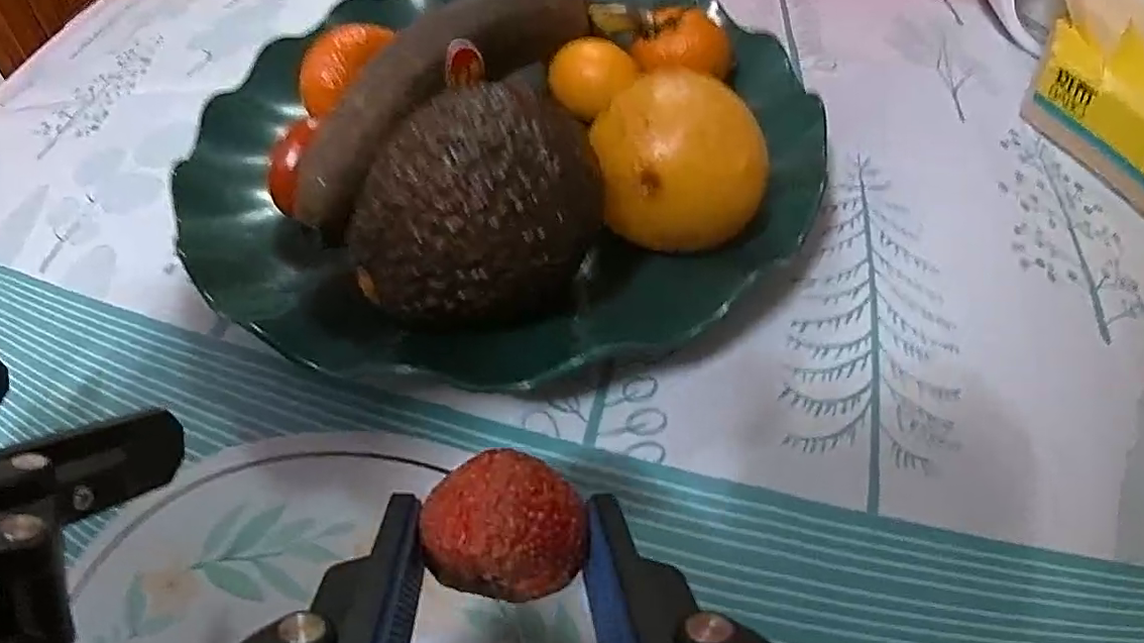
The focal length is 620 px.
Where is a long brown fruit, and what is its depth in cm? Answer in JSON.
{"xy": [399, 91], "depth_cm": 17.3}
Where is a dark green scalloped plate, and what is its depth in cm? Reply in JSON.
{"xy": [257, 302], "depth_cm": 17.2}
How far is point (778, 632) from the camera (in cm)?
12.7
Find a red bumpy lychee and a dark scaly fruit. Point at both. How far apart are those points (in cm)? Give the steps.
Red bumpy lychee: pixel (504, 527), depth ~ 10.3 cm
Dark scaly fruit: pixel (473, 202), depth ~ 13.8 cm
Offset in the image plane ~ 6.5 cm
Depth offset = 13.8 - 10.3 = 3.5 cm
Total distance = sqrt(offset in the image plane**2 + depth offset**2) = sqrt(6.5**2 + 3.5**2) = 7.4 cm
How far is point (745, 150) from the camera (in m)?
0.150
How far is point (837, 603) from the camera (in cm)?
12.8
